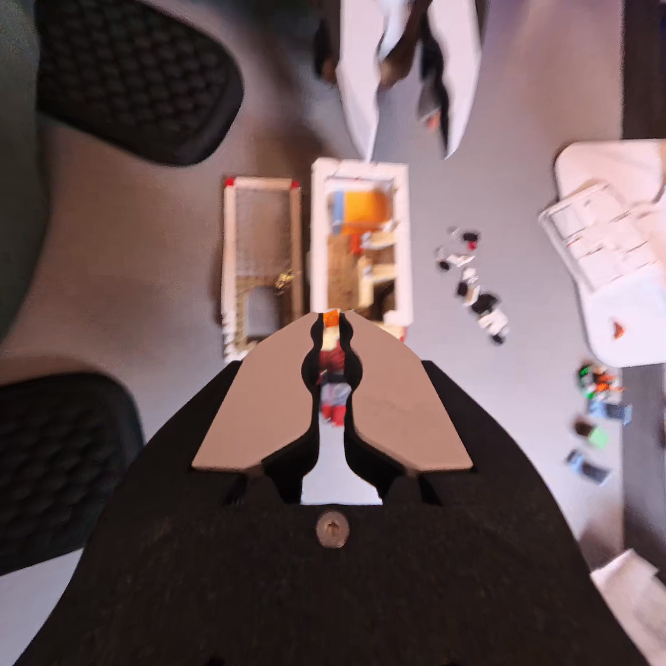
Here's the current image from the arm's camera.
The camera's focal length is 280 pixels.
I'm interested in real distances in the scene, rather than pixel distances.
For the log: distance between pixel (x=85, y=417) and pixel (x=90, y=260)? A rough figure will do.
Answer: 13 centimeters
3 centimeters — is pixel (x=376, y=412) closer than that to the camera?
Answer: no
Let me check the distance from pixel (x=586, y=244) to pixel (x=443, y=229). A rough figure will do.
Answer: 14 centimeters
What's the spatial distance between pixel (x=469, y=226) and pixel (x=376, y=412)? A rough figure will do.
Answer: 26 centimeters
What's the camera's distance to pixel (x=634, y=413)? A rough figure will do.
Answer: 26 centimeters
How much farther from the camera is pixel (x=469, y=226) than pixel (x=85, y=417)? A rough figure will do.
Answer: 7 centimeters
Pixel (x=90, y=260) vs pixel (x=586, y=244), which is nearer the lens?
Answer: pixel (x=90, y=260)
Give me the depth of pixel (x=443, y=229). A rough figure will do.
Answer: 27 centimeters
